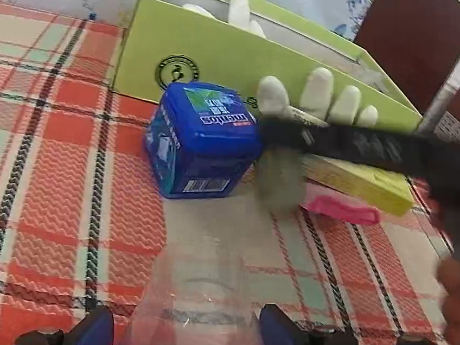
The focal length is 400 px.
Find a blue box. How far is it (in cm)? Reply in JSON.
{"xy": [200, 135], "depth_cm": 21.5}
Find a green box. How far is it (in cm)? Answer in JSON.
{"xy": [171, 42], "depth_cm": 28.2}
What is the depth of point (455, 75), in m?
0.561
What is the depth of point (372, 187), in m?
0.278
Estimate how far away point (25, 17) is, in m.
0.370
